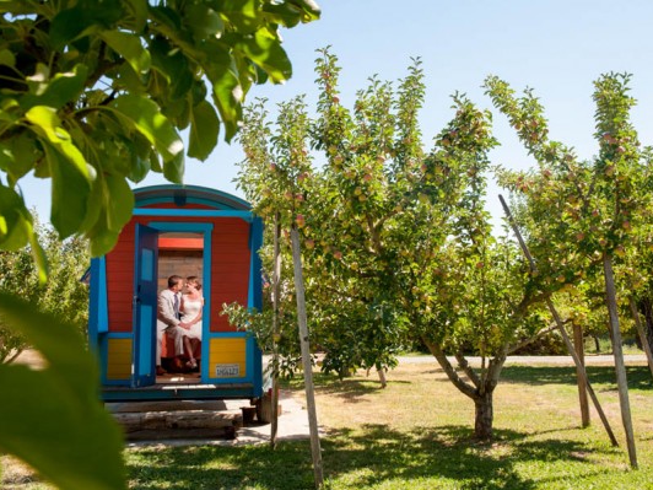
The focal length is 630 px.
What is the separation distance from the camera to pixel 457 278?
25.2 feet

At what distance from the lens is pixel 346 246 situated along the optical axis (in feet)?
23.4

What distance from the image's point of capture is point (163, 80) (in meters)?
1.01

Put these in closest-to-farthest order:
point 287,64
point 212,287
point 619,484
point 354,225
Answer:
point 287,64 < point 619,484 < point 354,225 < point 212,287

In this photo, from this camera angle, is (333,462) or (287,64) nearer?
(287,64)

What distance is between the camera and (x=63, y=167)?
658mm

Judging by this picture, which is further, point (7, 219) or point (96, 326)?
point (96, 326)

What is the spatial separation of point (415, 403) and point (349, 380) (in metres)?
4.01

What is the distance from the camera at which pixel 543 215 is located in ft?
26.4

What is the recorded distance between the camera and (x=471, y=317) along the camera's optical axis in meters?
7.81

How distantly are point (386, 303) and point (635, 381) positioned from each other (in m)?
10.3

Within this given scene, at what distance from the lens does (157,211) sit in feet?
26.3

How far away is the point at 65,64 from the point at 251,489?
540 centimetres

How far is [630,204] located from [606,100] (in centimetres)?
116

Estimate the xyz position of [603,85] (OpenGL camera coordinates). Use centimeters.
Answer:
(297, 171, -687)

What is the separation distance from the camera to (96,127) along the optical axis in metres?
1.02

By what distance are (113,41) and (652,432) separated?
9355 millimetres

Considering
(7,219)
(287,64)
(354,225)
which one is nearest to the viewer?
(7,219)

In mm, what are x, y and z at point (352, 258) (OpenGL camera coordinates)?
(306, -157, -7370)

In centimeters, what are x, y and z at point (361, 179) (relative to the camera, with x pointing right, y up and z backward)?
(37, 69, -673)

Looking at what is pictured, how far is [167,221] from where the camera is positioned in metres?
8.28

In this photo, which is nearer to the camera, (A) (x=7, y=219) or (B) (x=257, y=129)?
(A) (x=7, y=219)

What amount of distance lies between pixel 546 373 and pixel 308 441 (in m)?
10.4
